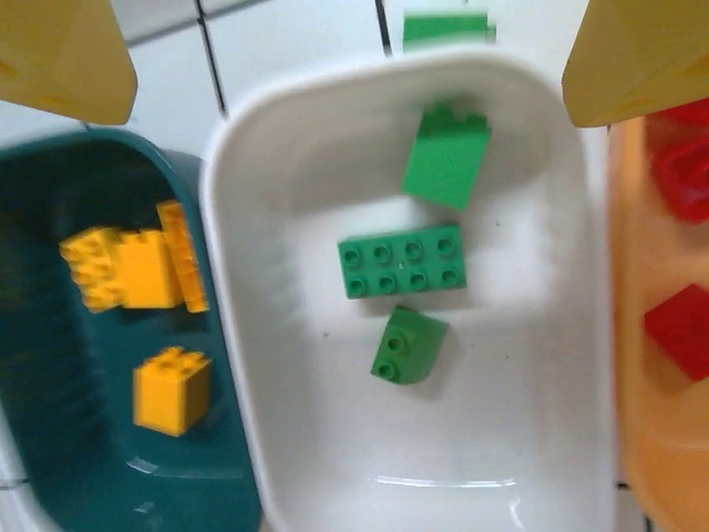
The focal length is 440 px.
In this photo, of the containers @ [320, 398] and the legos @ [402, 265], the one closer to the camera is the legos.
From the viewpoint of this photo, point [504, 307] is 236 mm away.
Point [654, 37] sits 68 mm from the camera.
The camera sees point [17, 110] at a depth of 289 mm.
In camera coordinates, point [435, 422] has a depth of 260 mm.
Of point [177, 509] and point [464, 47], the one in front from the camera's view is point [464, 47].
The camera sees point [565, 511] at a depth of 206 mm.
